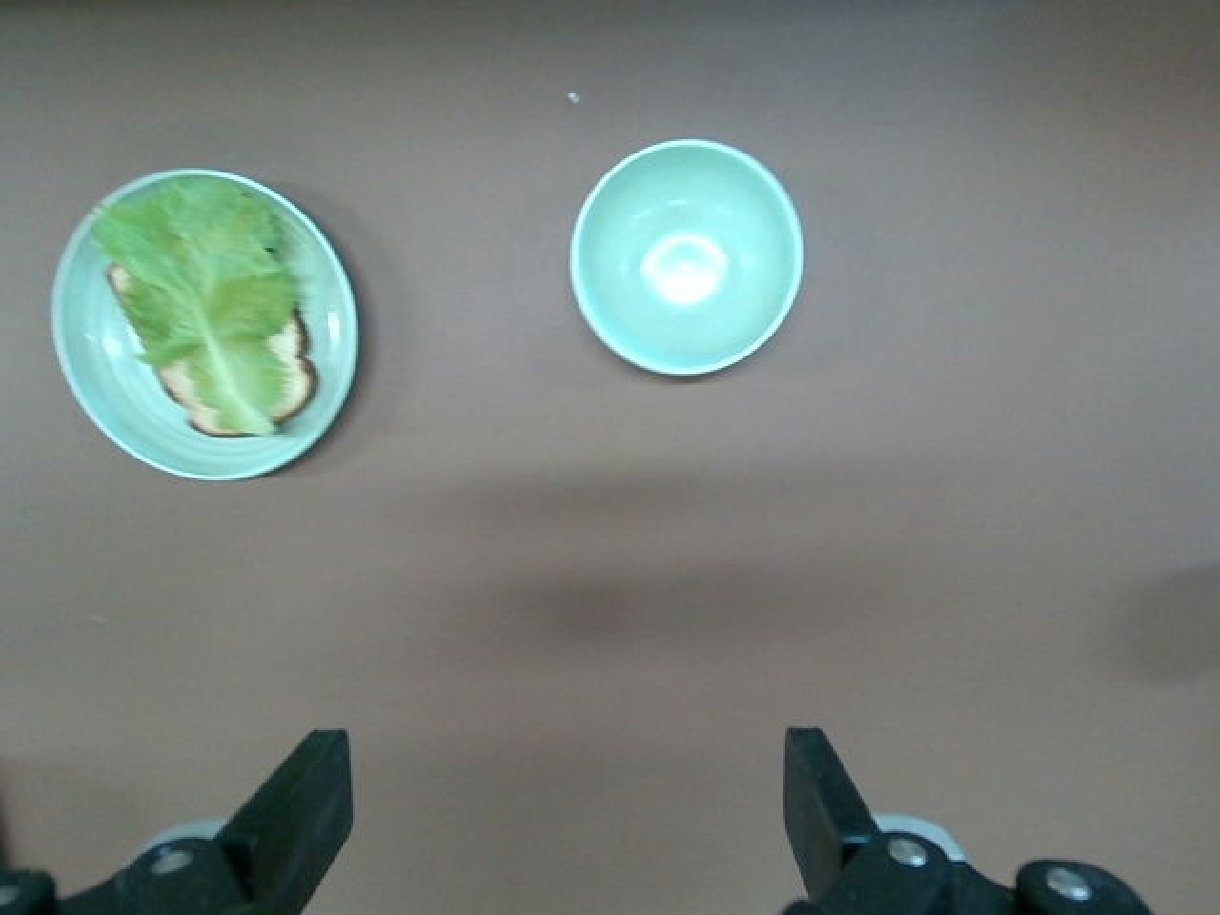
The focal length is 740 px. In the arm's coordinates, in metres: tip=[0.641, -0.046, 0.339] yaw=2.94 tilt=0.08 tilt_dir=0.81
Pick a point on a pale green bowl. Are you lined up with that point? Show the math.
Pale green bowl: at (689, 248)
Where the gripper would land: (622, 478)
Offset right in the picture: about 0.046 m
Offset up in the picture: about 0.150 m
Picture right, in the arm's axes = (cos(yaw), sin(yaw)) = (cos(2.94), sin(2.94)) = (-0.980, 0.200)
Picture up, in the arm's axes = (-sin(yaw), cos(yaw)) = (-0.200, -0.980)
Move = offset right * picture right + offset up * picture up = 0.046 * (-0.980, 0.200) + 0.150 * (-0.200, -0.980) = (-0.075, -0.138) m
New position = tip + move = (0.641, -0.046) + (-0.075, -0.138) = (0.566, -0.184) m
Length of the move = sqrt((-0.075)^2 + (-0.138)^2) = 0.157 m
Lined up (within 0.02 m)? 0.157 >= 0.02, so no
